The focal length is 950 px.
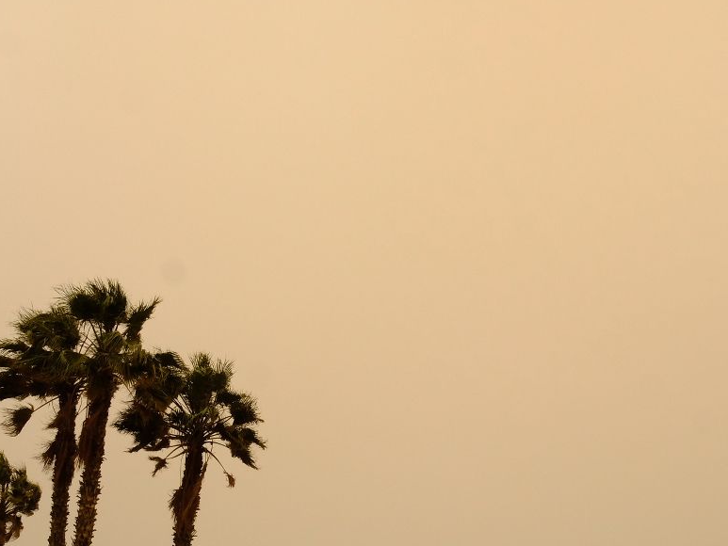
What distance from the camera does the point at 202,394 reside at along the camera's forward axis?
83.3 ft

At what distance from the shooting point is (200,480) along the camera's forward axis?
24.8 meters

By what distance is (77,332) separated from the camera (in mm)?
22953

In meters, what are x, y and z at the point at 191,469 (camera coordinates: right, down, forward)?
(-4.34, 5.12, 24.84)

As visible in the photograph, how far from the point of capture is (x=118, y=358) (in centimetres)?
2240

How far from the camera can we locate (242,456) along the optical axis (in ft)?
84.7

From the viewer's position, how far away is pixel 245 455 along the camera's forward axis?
2584cm

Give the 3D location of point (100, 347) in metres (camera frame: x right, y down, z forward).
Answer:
(-5.84, 1.80, 22.54)

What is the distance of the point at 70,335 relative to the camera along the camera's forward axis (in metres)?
22.7

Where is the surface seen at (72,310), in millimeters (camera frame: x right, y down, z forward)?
(-6675, 986, 23464)

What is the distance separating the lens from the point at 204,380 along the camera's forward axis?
2560 cm

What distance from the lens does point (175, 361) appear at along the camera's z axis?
25144 millimetres
